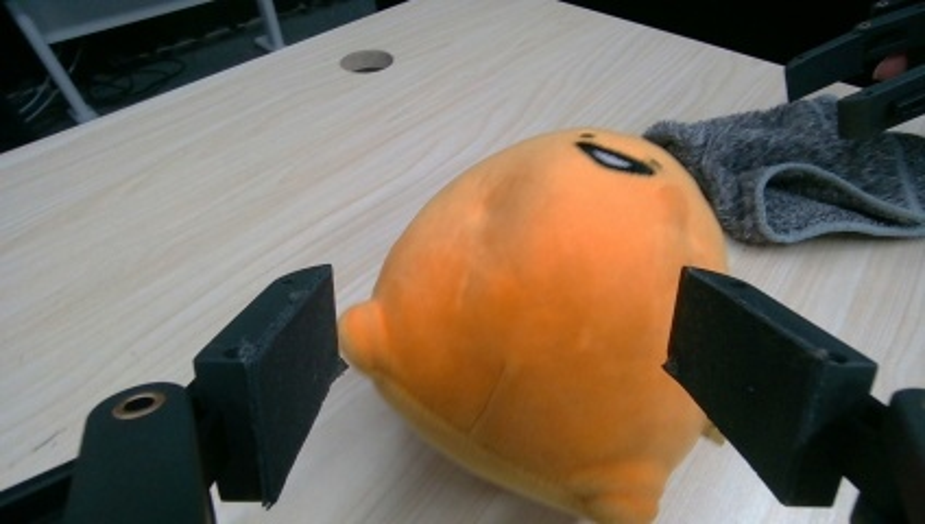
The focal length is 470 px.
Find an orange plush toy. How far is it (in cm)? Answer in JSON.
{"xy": [505, 335], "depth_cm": 12.8}
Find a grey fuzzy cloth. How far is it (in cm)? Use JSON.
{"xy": [797, 184], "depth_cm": 27.1}
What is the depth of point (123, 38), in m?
1.823
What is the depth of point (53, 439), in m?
0.199
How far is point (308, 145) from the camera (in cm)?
34.6
